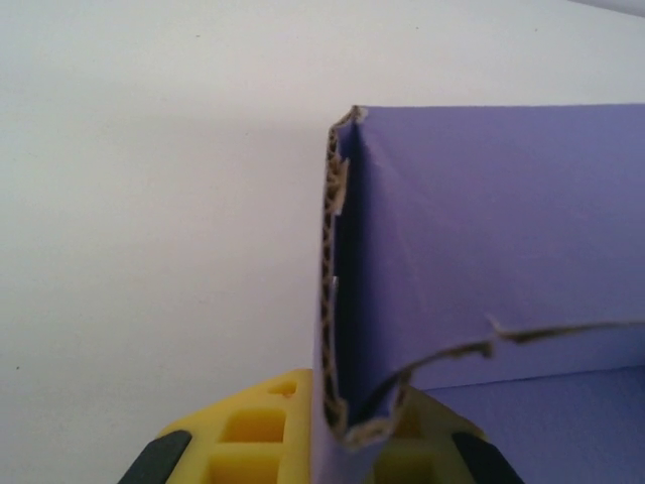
(1) how far away is the spot at pixel x=199, y=158 from the camera in this shot
Solution: 24.9 centimeters
(2) I'd like the distance from the camera to the spot at pixel x=96, y=405.
Solution: 17.9 centimeters
(3) Let me know the depth of the spot at pixel x=152, y=400.
Solution: 18.4 centimeters
